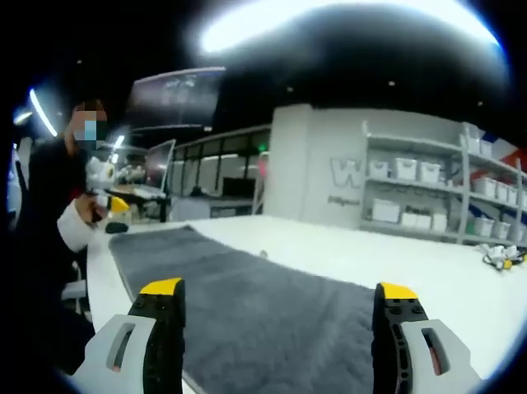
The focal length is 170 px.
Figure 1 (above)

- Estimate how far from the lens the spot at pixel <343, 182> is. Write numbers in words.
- nine feet
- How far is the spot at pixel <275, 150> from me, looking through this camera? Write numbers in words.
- ten feet
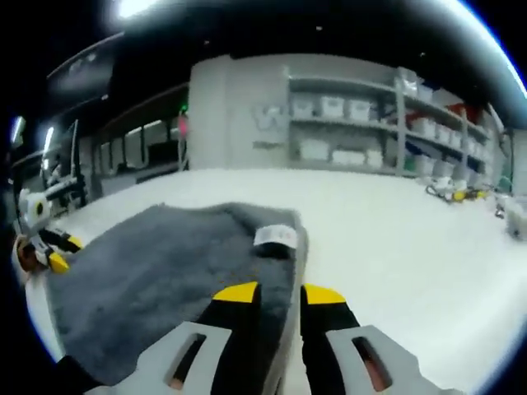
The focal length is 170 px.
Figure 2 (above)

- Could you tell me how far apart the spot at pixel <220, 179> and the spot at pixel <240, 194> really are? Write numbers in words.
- one foot
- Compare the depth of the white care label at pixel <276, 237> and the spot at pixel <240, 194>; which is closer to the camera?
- the white care label at pixel <276, 237>
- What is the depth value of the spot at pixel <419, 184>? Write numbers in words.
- two feet
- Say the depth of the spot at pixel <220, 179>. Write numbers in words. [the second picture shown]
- two feet
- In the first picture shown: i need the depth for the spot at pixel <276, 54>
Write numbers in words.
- six feet
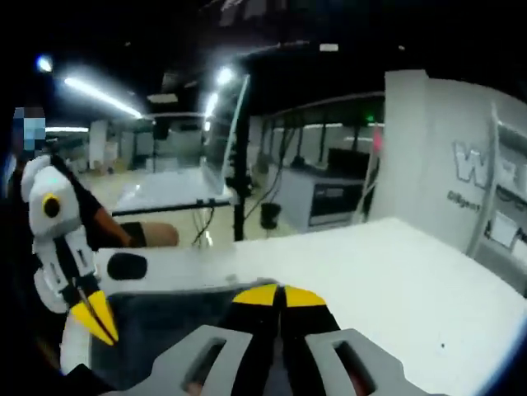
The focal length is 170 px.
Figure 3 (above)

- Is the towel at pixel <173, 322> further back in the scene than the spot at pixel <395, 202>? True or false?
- false
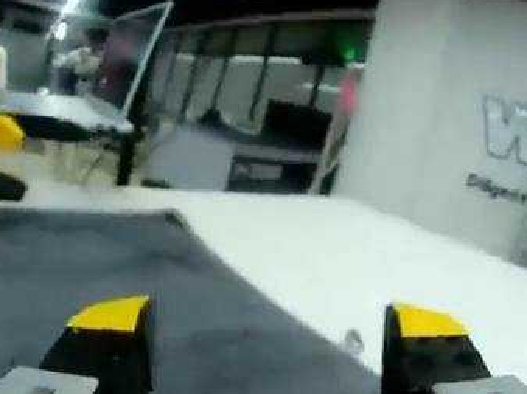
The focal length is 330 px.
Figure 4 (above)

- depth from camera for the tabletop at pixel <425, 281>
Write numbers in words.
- two feet
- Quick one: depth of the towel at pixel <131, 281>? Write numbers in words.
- one foot
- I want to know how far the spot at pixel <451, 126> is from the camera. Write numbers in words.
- seven feet
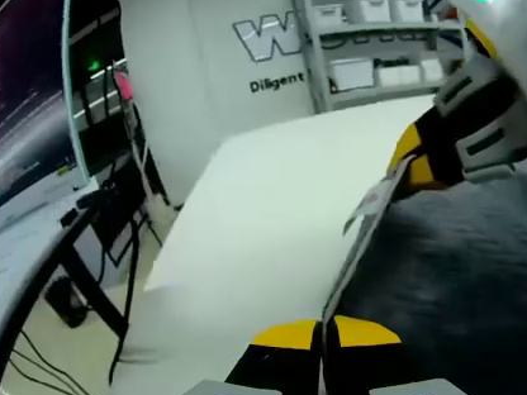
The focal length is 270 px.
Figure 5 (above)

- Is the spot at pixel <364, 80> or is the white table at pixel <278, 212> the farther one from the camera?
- the spot at pixel <364, 80>
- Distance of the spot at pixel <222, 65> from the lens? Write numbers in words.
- eight feet
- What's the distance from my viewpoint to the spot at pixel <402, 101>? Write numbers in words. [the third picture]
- five feet
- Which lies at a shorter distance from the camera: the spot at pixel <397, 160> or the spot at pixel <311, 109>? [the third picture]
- the spot at pixel <397, 160>
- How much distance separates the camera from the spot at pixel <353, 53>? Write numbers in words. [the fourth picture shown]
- eleven feet
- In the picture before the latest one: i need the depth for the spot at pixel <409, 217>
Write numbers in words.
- eight feet
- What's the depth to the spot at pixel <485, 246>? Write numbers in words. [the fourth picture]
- seven feet
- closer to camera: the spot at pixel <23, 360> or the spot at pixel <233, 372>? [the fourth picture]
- the spot at pixel <23, 360>
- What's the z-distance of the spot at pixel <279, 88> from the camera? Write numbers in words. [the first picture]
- nine feet
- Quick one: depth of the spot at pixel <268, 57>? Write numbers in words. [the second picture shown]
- seven feet
